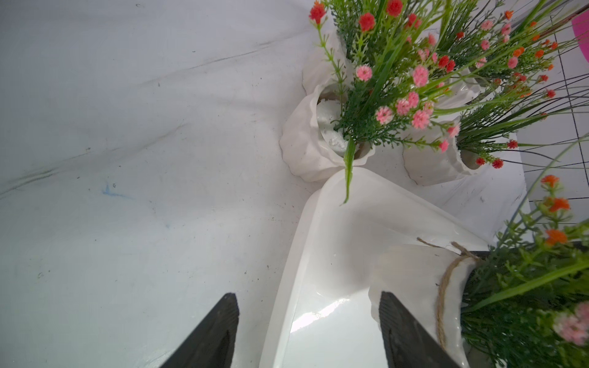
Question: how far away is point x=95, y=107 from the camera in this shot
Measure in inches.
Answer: around 7 inches

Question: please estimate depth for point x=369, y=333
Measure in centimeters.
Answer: around 27 centimeters

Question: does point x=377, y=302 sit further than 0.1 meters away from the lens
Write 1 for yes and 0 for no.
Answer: 1

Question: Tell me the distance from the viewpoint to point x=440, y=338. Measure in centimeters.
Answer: around 15 centimeters

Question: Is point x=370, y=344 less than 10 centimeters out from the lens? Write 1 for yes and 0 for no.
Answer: 0

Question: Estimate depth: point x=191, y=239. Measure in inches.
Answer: around 8 inches

